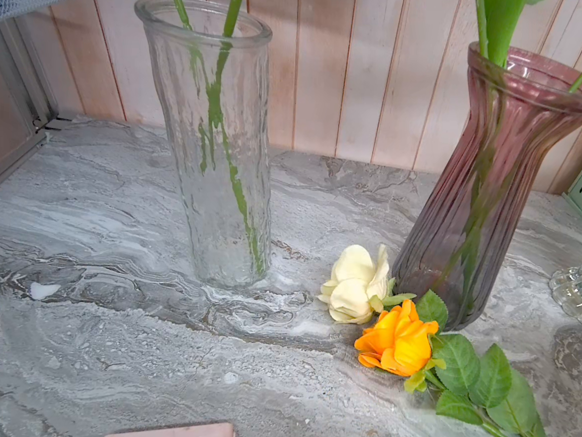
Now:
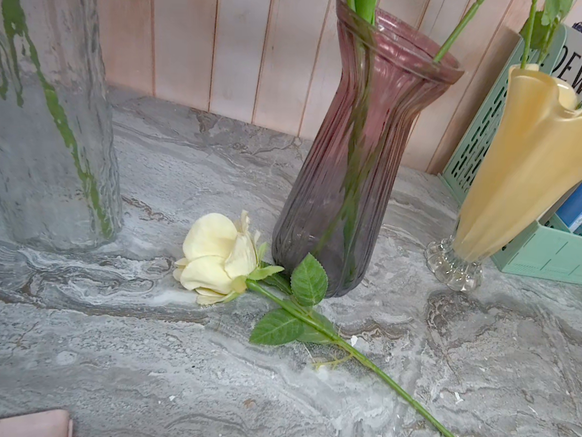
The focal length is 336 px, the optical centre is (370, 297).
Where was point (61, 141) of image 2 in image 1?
[236, 202]
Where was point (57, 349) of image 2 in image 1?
[224, 370]
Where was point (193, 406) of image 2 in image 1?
[324, 430]
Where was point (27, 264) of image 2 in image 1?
[206, 299]
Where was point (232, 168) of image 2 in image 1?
[355, 207]
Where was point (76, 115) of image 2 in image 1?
[248, 181]
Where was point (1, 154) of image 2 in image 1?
[198, 216]
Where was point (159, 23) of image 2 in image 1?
[300, 89]
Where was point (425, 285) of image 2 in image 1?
[550, 320]
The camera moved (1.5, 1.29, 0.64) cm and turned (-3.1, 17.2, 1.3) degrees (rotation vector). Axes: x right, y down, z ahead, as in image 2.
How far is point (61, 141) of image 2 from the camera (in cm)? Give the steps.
Same point in image 1: (236, 202)
Lens distortion: small, but non-square pixels can throw off triangulation
Estimated depth: about 21.2 cm
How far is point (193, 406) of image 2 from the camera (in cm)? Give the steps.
Same point in image 1: (324, 430)
Lens distortion: small, but non-square pixels can throw off triangulation
Estimated depth: about 23.2 cm
